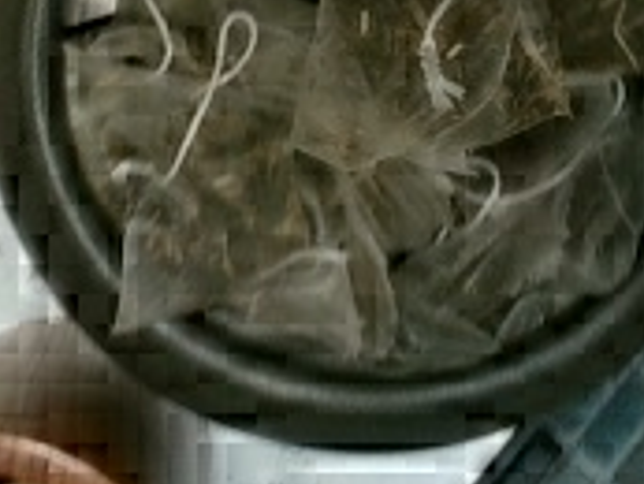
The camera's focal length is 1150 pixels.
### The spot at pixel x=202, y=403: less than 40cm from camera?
Yes

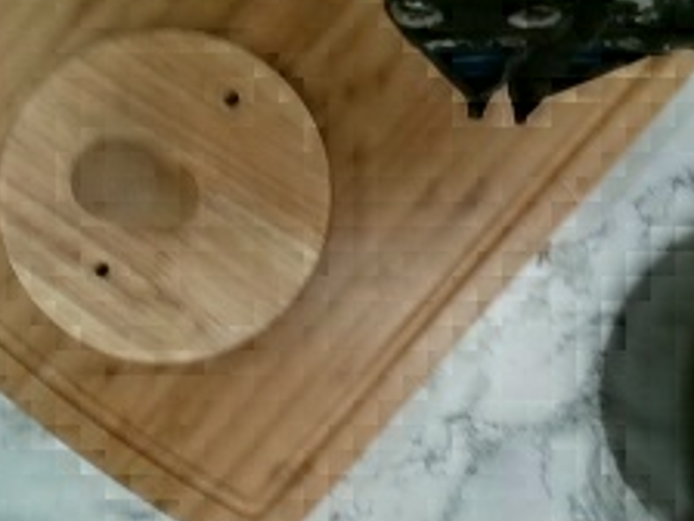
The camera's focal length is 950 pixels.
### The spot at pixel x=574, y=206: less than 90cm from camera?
Yes

